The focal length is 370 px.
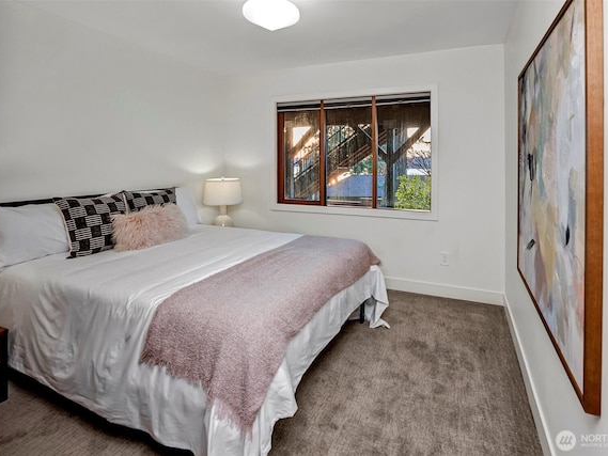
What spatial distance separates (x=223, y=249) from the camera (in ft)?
9.29

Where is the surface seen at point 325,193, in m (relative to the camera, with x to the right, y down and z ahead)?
(0.25, -0.40, 4.33)

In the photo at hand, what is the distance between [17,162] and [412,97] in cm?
346

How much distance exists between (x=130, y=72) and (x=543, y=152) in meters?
3.44

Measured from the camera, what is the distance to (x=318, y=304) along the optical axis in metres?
2.12

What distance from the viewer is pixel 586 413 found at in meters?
1.10

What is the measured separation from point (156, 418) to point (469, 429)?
4.93ft

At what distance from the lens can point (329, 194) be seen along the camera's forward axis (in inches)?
170

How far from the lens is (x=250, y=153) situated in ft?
15.2

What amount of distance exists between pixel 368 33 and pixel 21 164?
290cm

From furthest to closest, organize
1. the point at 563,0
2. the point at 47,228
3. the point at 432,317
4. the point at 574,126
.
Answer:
the point at 432,317 → the point at 47,228 → the point at 563,0 → the point at 574,126

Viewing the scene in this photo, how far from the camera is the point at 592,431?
106 centimetres

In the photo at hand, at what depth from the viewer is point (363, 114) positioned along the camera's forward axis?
4041 millimetres

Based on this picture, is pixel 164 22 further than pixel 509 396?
Yes

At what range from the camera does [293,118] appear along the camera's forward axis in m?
4.46

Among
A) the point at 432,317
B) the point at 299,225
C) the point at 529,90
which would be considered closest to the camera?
the point at 529,90

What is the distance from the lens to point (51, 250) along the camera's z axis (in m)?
2.53

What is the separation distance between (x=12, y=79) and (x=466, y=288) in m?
4.13

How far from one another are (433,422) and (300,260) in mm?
1218

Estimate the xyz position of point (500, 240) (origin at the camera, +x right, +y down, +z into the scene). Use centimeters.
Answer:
(186, 12, 345)

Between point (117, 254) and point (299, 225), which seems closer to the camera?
point (117, 254)

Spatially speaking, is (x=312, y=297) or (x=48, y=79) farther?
(x=48, y=79)

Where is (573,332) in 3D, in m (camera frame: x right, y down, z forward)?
(0.86, 0.33, 1.16)
